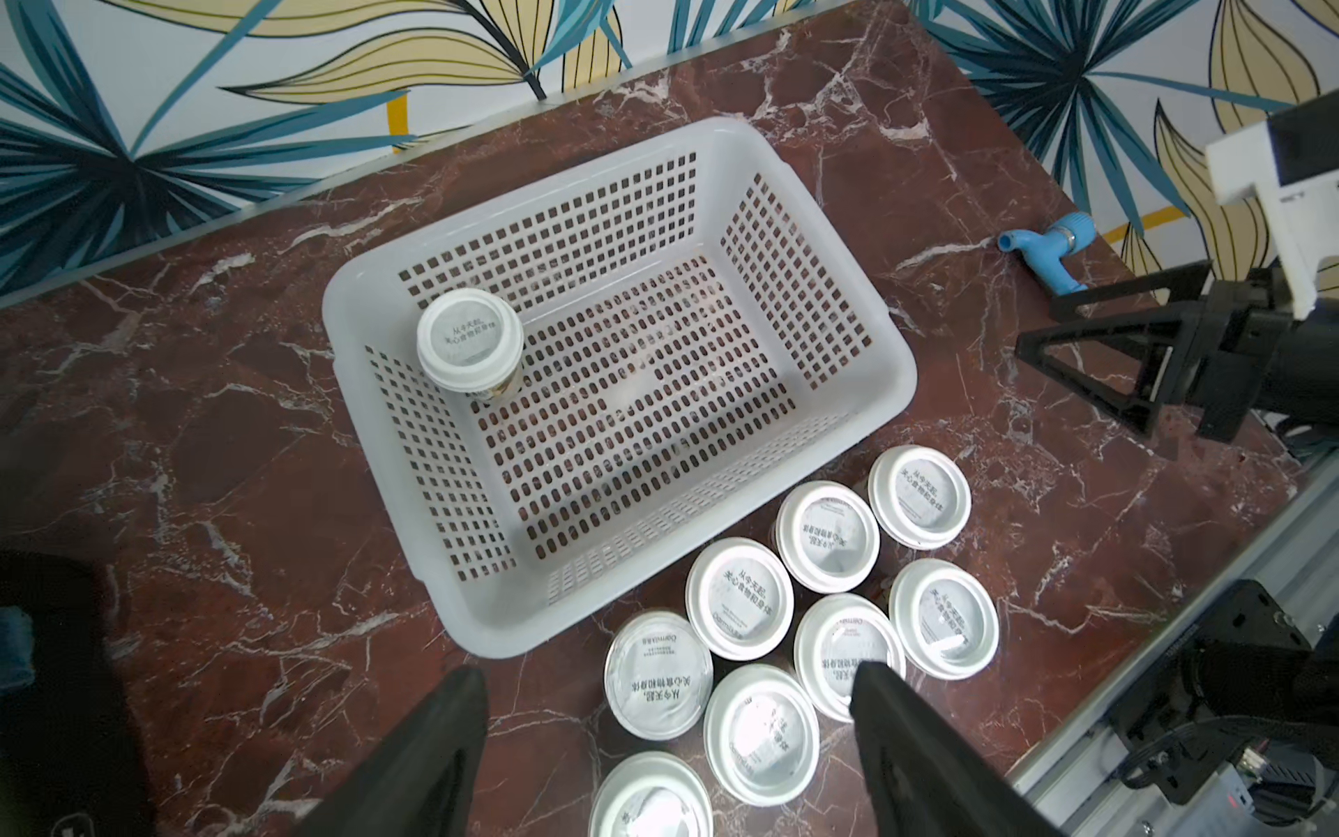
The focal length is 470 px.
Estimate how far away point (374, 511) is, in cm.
37.0
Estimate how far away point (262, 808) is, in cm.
31.2
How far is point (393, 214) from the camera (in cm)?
44.6
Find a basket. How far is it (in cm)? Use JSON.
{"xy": [448, 586], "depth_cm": 26.7}
